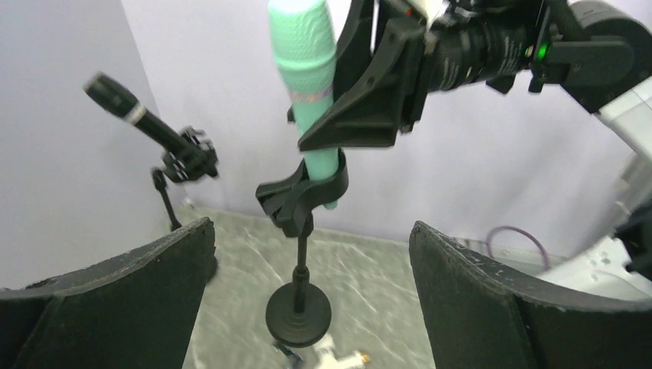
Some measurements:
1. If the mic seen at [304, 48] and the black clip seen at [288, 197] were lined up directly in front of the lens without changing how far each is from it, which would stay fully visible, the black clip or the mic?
the mic
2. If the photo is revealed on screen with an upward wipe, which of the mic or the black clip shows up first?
the black clip
